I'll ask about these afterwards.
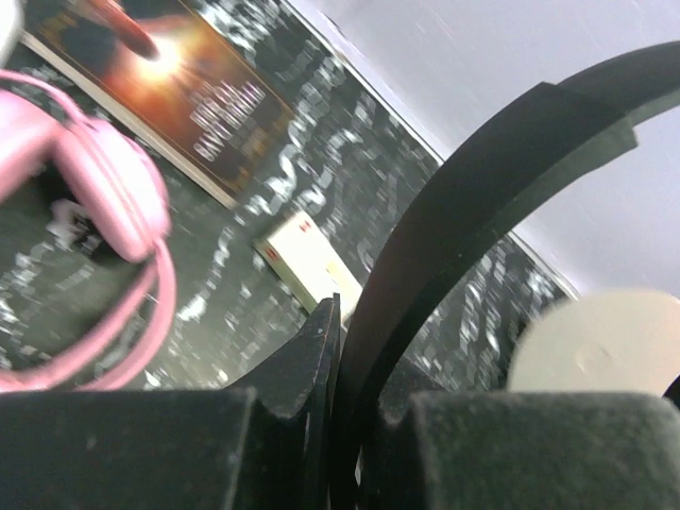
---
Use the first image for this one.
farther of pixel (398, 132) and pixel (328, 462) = pixel (398, 132)
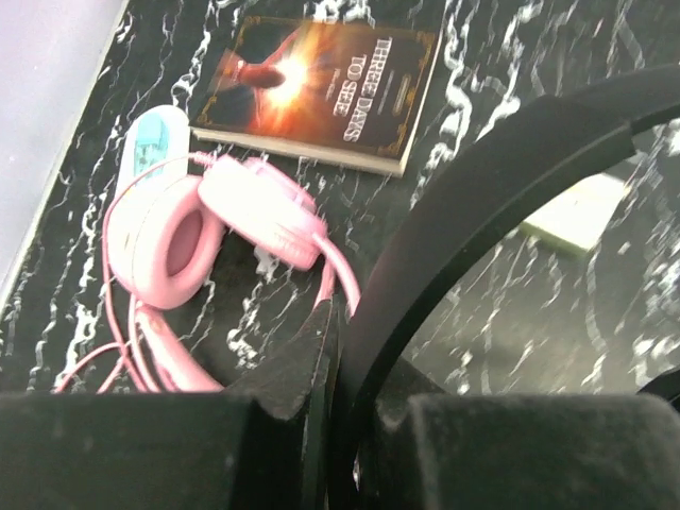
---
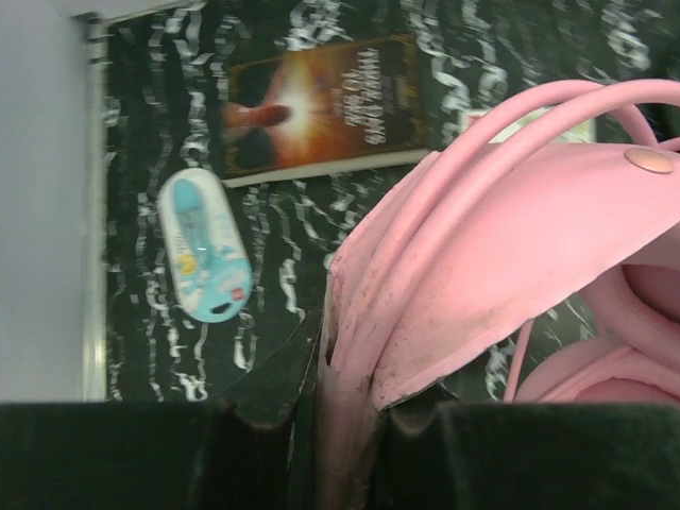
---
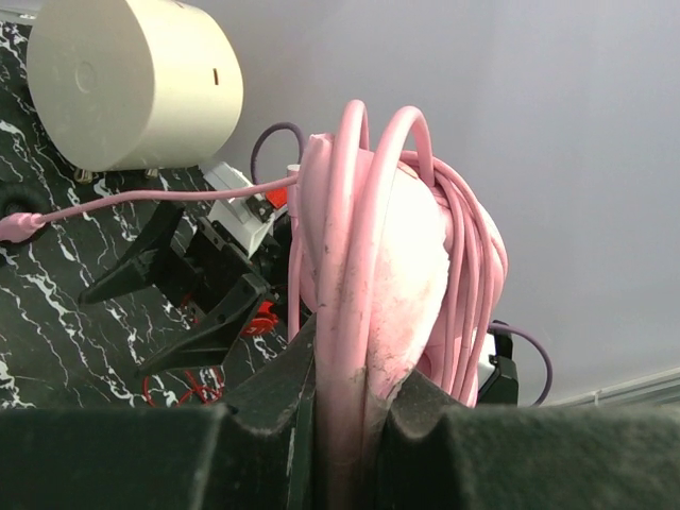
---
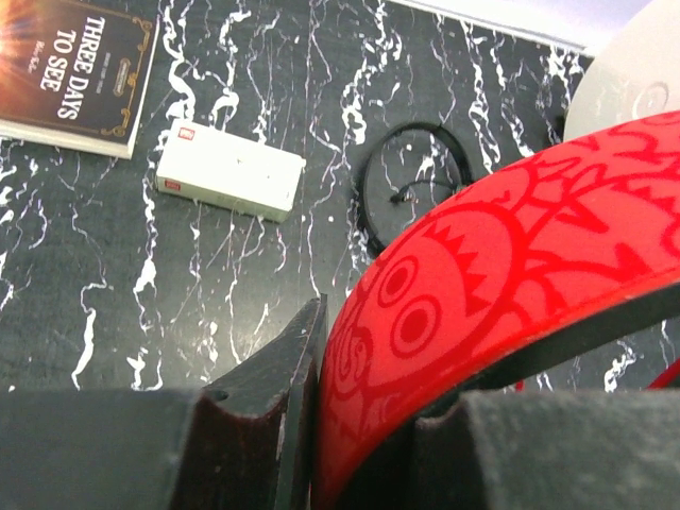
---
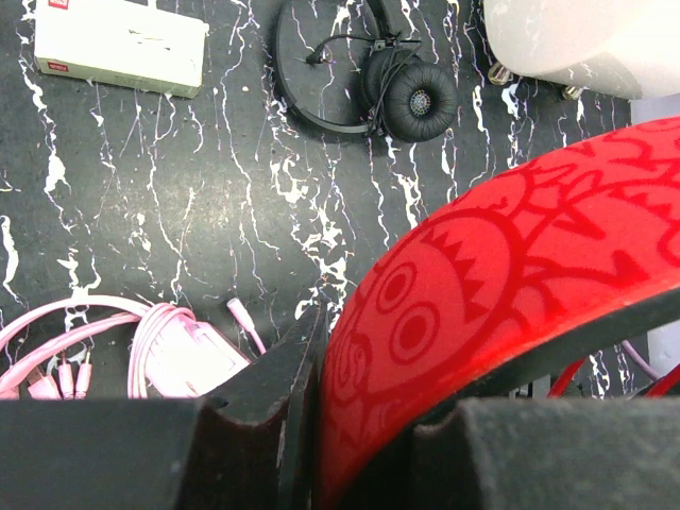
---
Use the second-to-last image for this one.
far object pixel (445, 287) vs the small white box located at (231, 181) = small white box located at (231, 181)
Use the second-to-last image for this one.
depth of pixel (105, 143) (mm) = 376
